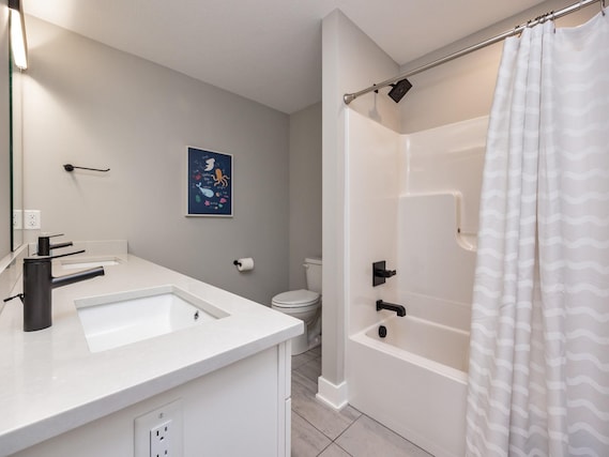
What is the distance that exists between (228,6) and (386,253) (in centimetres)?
179

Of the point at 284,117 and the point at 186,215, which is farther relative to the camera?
the point at 284,117

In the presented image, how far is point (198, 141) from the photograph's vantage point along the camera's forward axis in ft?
7.02

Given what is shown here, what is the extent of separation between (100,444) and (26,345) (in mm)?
270

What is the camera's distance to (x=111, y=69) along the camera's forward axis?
5.66 feet

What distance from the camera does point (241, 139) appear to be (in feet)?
7.98

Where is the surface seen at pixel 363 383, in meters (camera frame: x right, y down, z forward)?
(0.31, 0.85, 1.46)

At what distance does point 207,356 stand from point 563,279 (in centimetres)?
118

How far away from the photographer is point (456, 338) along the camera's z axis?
5.48 ft

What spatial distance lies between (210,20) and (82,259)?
5.35ft

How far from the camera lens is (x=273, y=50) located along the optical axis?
6.04 ft

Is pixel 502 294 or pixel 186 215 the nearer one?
pixel 502 294

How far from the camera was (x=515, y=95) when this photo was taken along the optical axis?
1.08 meters

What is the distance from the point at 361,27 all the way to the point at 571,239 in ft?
5.12

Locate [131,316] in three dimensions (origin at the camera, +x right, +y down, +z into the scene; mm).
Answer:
(-595, 299, 860)

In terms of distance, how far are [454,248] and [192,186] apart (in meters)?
1.97

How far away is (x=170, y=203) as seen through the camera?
199 cm

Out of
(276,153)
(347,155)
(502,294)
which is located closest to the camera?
(502,294)

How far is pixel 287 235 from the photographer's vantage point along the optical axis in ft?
9.36

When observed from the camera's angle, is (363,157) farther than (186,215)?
No

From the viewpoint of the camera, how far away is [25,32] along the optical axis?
1.29 m

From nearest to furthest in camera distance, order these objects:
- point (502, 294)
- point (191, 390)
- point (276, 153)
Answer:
point (191, 390) → point (502, 294) → point (276, 153)

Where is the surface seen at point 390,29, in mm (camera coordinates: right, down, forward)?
(527, -1249, 1679)
